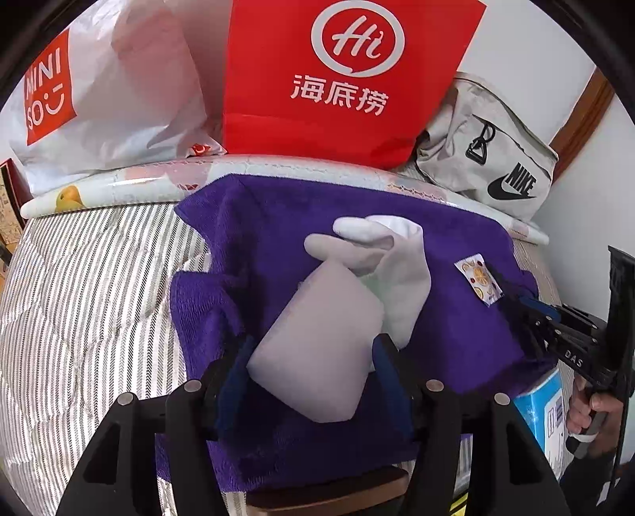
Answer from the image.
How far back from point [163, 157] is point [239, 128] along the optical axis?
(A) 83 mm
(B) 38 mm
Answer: (B)
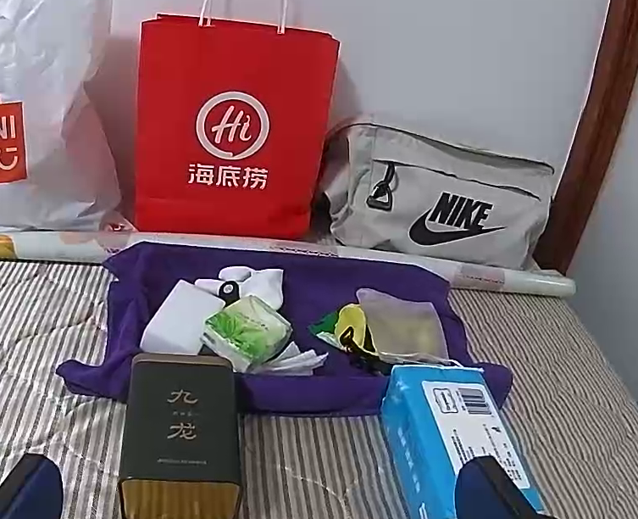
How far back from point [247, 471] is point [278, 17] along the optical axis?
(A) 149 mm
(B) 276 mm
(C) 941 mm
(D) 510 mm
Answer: (B)
